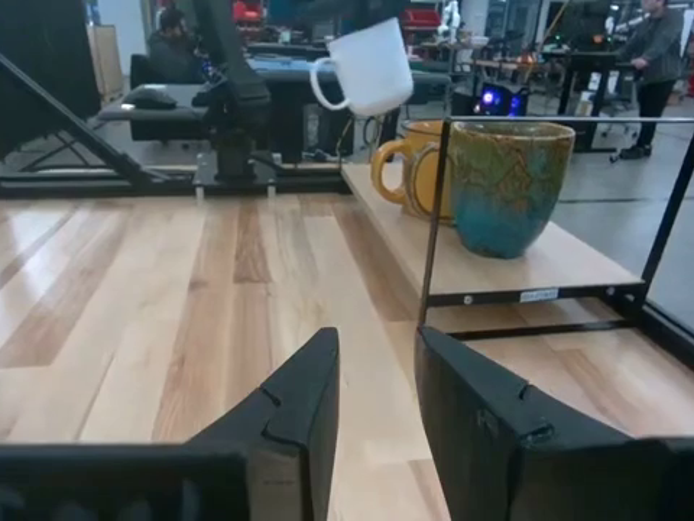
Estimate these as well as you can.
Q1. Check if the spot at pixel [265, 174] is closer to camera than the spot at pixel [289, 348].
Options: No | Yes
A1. No

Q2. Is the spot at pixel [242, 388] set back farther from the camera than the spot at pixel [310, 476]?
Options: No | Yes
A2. Yes

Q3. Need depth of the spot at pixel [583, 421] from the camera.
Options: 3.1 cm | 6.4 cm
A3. 6.4 cm

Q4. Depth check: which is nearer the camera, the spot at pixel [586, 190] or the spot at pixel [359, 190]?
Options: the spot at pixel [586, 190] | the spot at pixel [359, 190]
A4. the spot at pixel [359, 190]

